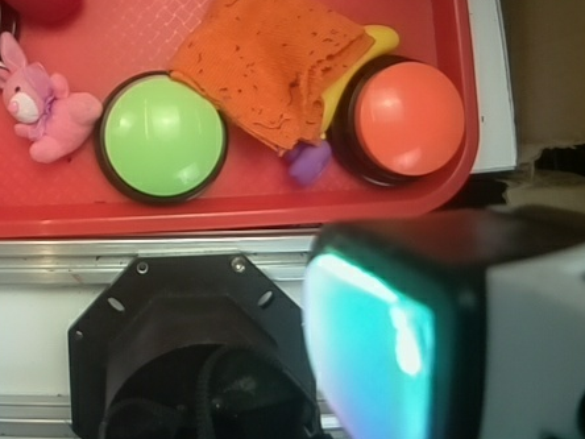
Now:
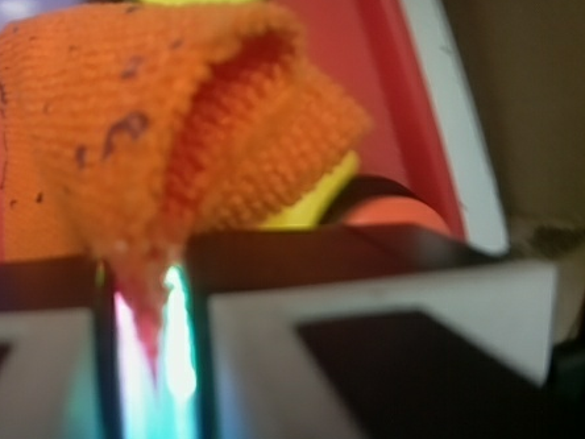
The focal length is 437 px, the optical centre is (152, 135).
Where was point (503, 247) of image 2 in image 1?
[512, 164]
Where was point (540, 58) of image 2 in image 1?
[562, 2]
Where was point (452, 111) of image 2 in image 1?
[488, 41]
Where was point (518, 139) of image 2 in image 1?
[539, 73]
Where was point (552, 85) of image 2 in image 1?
[569, 23]
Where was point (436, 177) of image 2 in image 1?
[462, 74]
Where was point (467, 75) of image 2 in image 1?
[505, 18]
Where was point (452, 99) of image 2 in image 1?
[490, 32]
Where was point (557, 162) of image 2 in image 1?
[567, 89]
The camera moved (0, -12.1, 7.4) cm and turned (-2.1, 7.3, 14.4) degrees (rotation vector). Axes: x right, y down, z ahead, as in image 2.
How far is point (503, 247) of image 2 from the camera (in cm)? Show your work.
In image 1: (512, 164)
Lens distortion: too large to triangulate
Depth ≈ 25.7 cm
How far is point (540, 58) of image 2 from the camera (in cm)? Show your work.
In image 1: (562, 2)
Lens distortion: too large to triangulate
Depth ≈ 21.7 cm
